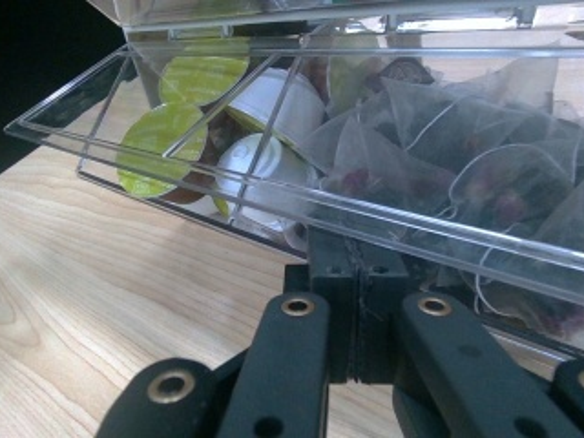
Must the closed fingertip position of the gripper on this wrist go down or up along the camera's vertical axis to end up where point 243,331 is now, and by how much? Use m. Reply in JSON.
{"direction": "down", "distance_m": 0.055}

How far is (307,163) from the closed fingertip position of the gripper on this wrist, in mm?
82

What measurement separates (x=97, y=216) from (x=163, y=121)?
0.18m

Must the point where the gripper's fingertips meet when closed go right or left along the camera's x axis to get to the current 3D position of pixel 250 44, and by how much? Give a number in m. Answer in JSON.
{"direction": "left", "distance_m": 0.035}

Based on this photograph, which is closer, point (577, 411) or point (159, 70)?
point (577, 411)

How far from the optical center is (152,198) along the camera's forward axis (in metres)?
0.19

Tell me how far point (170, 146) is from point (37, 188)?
31.3 centimetres

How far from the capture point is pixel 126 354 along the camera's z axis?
23.0 cm

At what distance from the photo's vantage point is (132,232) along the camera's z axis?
31.3 centimetres

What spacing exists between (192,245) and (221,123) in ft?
0.36

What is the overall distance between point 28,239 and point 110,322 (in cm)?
16.1

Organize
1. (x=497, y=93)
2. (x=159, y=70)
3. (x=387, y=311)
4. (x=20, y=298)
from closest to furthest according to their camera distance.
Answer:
(x=387, y=311) → (x=497, y=93) → (x=159, y=70) → (x=20, y=298)

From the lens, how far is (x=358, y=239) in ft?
0.32

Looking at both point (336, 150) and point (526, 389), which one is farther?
point (336, 150)

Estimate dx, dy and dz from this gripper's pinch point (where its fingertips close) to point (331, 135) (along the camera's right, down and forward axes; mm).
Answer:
(5, -45, 70)

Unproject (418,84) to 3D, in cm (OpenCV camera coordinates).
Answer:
(5.6, -5.9, 17.3)

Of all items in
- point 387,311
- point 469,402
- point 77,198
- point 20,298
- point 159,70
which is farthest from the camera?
point 77,198

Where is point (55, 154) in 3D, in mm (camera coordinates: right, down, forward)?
(-277, -76, 475)

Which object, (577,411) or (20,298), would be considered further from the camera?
(20,298)

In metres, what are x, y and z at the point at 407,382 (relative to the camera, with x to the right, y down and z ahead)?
(0.021, 0.030, 0.071)

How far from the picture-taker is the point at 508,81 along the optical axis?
15.5 centimetres

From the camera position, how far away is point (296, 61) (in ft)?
0.63

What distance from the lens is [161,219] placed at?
0.31 metres

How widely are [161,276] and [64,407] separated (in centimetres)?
8.9

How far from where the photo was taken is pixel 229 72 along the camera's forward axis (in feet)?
0.67

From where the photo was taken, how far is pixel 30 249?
0.34 metres

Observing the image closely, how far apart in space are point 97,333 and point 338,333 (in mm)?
216
